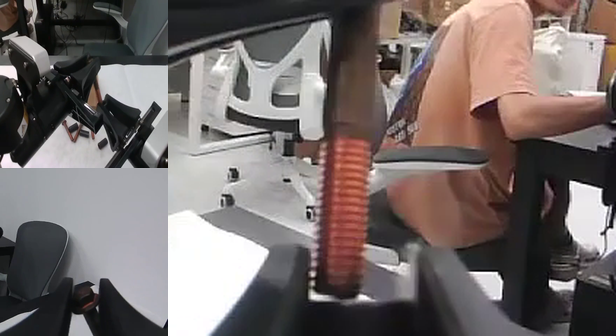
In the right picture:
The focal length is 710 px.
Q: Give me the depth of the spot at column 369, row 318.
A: 0.10 metres
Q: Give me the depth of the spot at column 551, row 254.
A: 1.64 metres
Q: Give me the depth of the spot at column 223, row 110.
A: 2.85 metres
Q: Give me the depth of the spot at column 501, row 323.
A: 0.09 metres
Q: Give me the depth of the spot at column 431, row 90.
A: 1.55 metres
